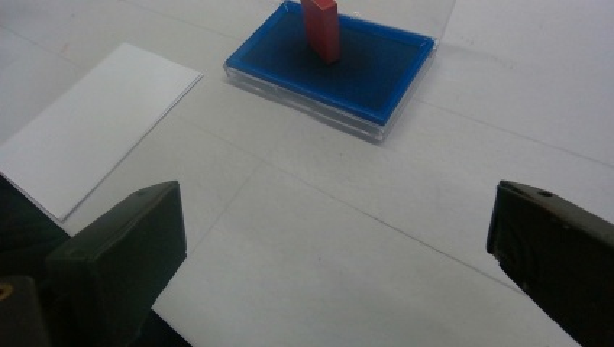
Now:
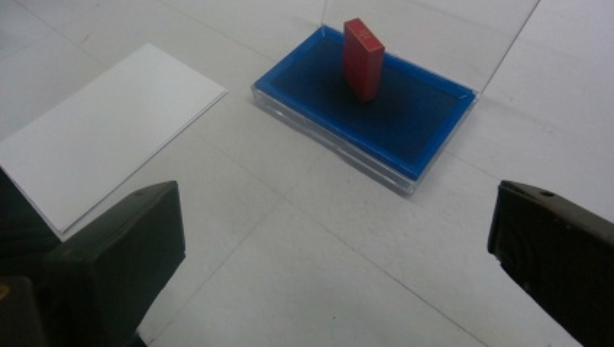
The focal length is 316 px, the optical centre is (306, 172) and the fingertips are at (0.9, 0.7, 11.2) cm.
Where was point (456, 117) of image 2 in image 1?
[417, 65]
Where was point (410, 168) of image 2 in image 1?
[378, 115]
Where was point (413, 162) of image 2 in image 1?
[381, 111]
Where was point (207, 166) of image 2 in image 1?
[190, 144]
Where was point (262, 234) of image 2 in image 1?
[247, 196]
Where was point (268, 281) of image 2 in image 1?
[256, 235]
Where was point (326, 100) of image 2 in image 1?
[294, 67]
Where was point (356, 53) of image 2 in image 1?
[313, 16]
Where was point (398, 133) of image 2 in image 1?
[365, 86]
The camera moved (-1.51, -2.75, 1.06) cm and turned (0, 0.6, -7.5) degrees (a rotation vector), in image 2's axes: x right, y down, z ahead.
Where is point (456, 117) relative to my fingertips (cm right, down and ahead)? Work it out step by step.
In image 1: (417, 65)
Lens distortion: small
Corrected for the turn = (417, 65) rotated by (0, -0.6, 7.5) degrees = (426, 81)
Parallax in y = 81 - 117 = -36 px
Pixels from centre = 81 - 172 = -91 px
Depth = (focal length * move down - pixels from centre * move ahead) / parallax = (316 * (-2.75) - (-91) * 1.06) / (-36) = (-869 - (-96.46)) / (-36) = -772.54 / (-36) = 21.5 cm
Right of the camera: about 10.3 cm
Down from the camera: about -3.8 cm
Offset = (right, down, depth) - fingertips = (10.3, -3.8, 21.5) - (0.9, 0.7, 11.2) = (9.4, -4.5, 10.3) cm
Is that point where the fingertips would close? no
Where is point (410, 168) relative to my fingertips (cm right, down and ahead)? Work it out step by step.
In image 1: (378, 115)
Lens distortion: small
Corrected for the turn = (378, 115) rotated by (0, -0.6, 7.5) degrees = (381, 125)
Parallax in y = 125 - 168 = -43 px
Pixels from centre = 125 - 172 = -47 px
Depth = (focal length * move down - pixels from centre * move ahead) / parallax = (316 * (-2.75) - (-47) * 1.06) / (-43) = (-869 - (-49.82)) / (-43) = -819.18 / (-43) = 19.1 cm
Right of the camera = (x - centre x) * depth / focal length = (410 - 306) * 19.1 / 316 = 6.3 cm
Down from the camera = (y - centre y) * depth / focal length = (168 - 172) * 19.1 / 316 = -0.2 cm
Offset = (right, down, depth) - fingertips = (6.3, -0.2, 19.1) - (0.9, 0.7, 11.2) = (5.4, -0.9, 7.9) cm
Is that point where the fingertips would close? no
